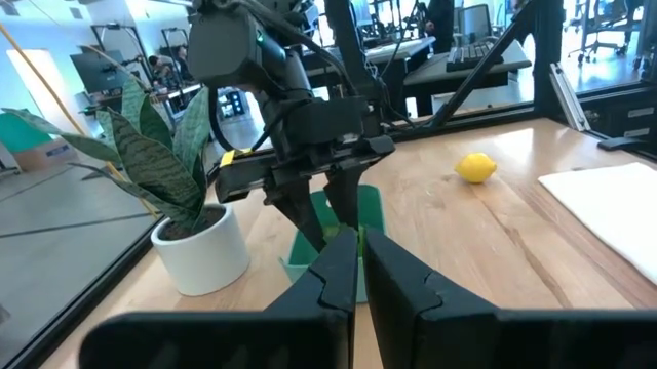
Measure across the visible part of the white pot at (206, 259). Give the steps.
Actual size ≈ 8.7 cm
Edges: (165, 264), (241, 237)
Size in the image = √((241 − 165)² + (264 − 237)²) = 81 px
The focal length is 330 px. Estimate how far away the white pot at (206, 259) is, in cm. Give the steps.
Distance = focal length × actual size ÷ size in the image = 330 × 8.7 ÷ 81 = 35.4 cm
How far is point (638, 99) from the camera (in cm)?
65.9
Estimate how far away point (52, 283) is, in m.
2.084
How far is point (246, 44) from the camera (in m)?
0.244
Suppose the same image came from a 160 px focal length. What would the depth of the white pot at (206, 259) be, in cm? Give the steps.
Distance = focal length × actual size ÷ size in the image = 160 × 8.7 ÷ 81 = 17.2 cm
